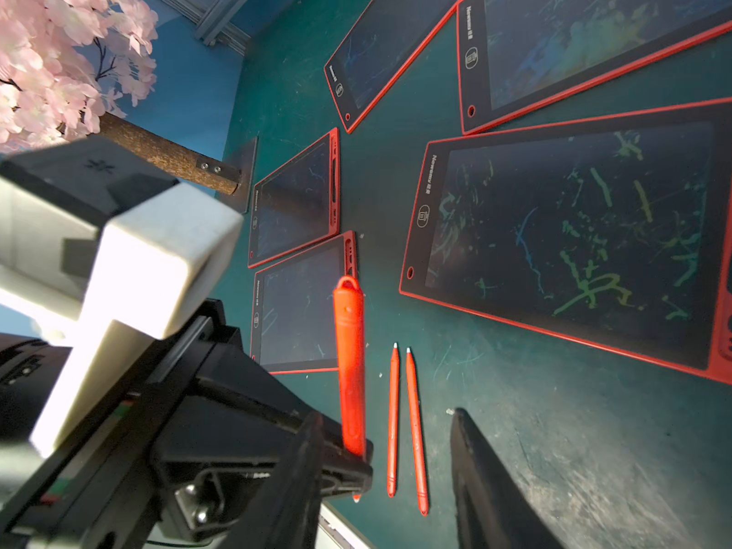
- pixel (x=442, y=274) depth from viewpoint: 27.2 cm
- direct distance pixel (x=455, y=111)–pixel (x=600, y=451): 27.2 cm
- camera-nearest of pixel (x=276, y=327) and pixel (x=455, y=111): pixel (x=455, y=111)
